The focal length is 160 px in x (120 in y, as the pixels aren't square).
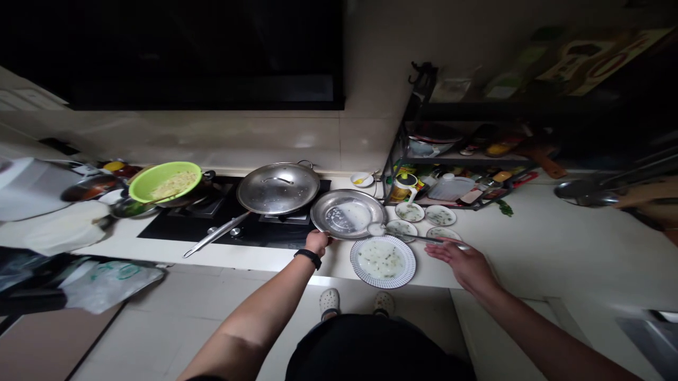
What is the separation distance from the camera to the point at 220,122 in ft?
3.053

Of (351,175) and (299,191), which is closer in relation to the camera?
(299,191)

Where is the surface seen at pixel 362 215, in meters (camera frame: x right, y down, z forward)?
(0.111, 0.138, 0.707)

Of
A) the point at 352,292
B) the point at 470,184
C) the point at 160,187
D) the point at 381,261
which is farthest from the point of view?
the point at 352,292

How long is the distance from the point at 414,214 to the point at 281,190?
546 mm

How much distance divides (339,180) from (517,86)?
0.666 metres

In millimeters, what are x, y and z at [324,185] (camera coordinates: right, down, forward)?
(-69, -37, 855)

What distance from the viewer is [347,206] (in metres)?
0.737

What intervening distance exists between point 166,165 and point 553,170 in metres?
1.292

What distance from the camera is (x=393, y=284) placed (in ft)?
1.600

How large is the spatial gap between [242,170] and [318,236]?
32.03 inches

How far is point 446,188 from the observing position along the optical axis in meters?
0.656

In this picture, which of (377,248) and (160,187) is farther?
(160,187)

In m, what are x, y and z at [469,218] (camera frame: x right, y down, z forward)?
(0.568, 0.155, 0.701)

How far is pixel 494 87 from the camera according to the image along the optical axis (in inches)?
15.13

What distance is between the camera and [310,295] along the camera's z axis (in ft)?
4.000

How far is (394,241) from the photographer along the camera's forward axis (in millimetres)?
575

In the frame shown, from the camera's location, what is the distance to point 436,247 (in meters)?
0.406

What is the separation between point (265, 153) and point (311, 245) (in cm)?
77.5

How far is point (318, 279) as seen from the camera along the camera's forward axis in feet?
4.198

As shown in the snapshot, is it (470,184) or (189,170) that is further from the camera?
(189,170)

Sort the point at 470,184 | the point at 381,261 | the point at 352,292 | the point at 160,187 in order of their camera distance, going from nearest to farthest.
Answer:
the point at 381,261, the point at 470,184, the point at 160,187, the point at 352,292

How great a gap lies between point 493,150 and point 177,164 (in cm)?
118.2
